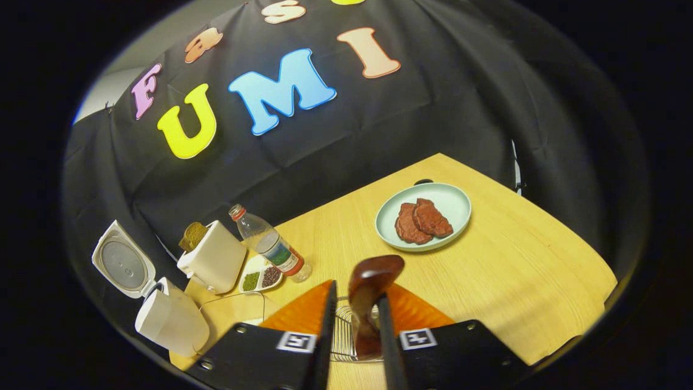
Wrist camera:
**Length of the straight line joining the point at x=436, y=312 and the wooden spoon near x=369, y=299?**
4 centimetres.

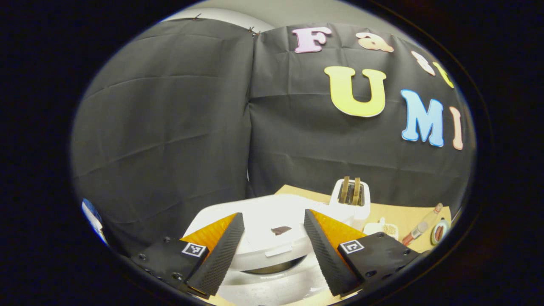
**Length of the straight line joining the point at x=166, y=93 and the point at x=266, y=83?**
64 centimetres.

